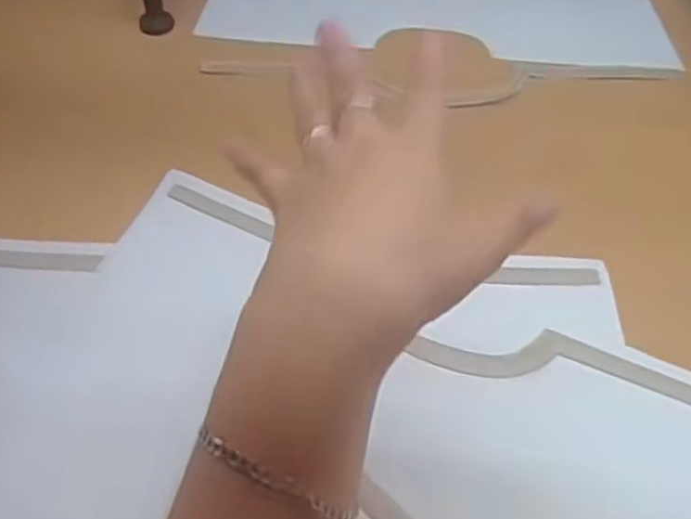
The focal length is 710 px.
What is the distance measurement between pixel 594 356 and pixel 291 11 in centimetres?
44.3

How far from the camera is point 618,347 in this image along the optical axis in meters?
0.474

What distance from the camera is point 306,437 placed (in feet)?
0.732

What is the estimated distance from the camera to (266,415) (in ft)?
0.737

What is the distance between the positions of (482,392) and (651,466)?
0.322ft

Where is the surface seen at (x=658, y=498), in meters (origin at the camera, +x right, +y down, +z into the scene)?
(0.168, 0.129, 0.412)

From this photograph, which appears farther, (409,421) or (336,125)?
(409,421)

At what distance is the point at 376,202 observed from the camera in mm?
245

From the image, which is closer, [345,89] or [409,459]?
[345,89]

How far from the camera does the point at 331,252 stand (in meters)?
0.234

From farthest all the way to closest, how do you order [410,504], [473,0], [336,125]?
[473,0] > [410,504] > [336,125]

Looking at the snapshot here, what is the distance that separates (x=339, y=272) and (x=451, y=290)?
1.70 inches

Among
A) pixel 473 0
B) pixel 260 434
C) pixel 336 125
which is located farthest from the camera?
pixel 473 0

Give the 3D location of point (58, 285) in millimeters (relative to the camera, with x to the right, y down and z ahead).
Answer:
(-188, 17, 454)

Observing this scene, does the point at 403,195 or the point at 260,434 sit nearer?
the point at 260,434

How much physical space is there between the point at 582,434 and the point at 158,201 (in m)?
0.323

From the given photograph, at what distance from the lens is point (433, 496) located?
416 mm

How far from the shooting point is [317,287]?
0.231 m

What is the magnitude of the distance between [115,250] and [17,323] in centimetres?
8.9

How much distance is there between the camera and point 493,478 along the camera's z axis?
0.425 metres

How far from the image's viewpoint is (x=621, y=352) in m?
0.472

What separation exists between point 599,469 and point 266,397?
27.0cm

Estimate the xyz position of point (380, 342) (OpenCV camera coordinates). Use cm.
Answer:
(1.1, 2.7, 23.6)
